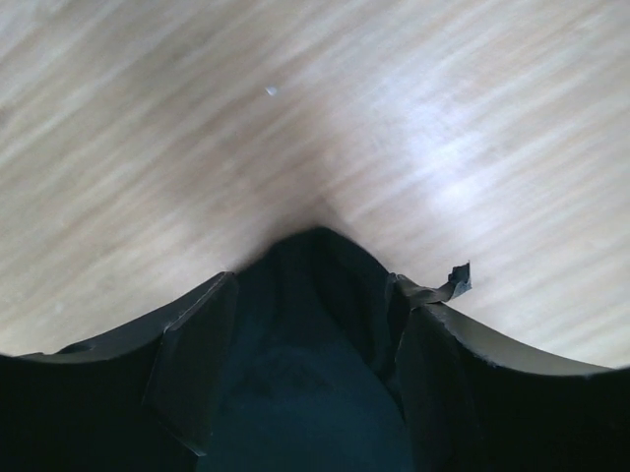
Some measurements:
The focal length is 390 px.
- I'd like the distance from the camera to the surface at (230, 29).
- Roughly 14.9cm.
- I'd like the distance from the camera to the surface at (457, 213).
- Roughly 18.8cm.
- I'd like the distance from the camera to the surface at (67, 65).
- Roughly 15.0cm.
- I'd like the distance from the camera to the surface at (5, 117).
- Roughly 15.7cm.
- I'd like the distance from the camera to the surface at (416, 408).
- Roughly 10.8cm.
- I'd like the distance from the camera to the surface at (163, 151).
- Roughly 16.7cm.
